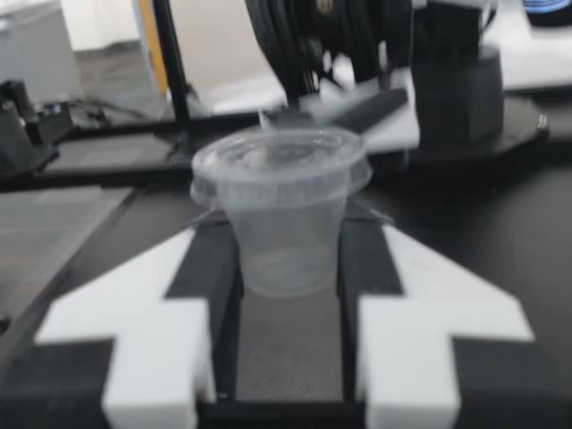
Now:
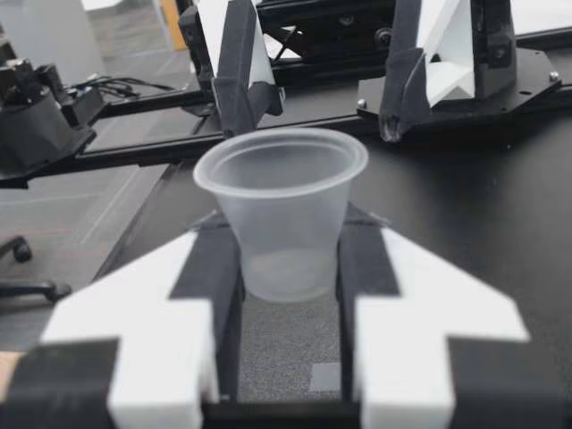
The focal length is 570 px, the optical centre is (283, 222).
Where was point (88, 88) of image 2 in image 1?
[58, 108]
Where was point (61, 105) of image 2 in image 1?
[25, 122]
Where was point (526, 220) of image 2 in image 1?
[514, 266]
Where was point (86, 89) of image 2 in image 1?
[55, 110]
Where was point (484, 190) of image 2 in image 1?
[469, 234]
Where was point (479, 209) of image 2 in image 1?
[463, 252]
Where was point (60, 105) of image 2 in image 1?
[24, 121]
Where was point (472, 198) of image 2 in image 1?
[455, 241]
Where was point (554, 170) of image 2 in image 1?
[542, 218]
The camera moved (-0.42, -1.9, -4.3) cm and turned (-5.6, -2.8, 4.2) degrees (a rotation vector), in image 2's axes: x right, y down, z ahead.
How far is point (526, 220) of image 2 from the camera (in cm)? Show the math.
Same point in image 1: (514, 266)
Lens distortion: small
Without the rotation = (514, 266) rotated by (5.6, 2.8, -4.2) degrees = (547, 192)
Shift in y = 192 - 220 = -28 px
Pixels from centre = 192 - 222 = -30 px
Depth = (focal length · move down - pixels from centre · move ahead) / shift = (570 · (-1.9) - (-30) · (-4.3)) / (-28) = (-1083 - 129) / (-28) = -1212 / (-28) = 43.3 cm
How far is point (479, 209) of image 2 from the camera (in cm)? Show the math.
Same point in image 1: (463, 252)
Lens distortion: small
Without the rotation = (463, 252) rotated by (5.6, 2.8, -4.2) degrees = (494, 182)
Shift in y = 182 - 209 = -27 px
Pixels from centre = 182 - 222 = -40 px
Depth = (focal length · move down - pixels from centre · move ahead) / shift = (570 · (-1.9) - (-40) · (-4.3)) / (-27) = (-1083 - 172) / (-27) = -1255 / (-27) = 46.5 cm
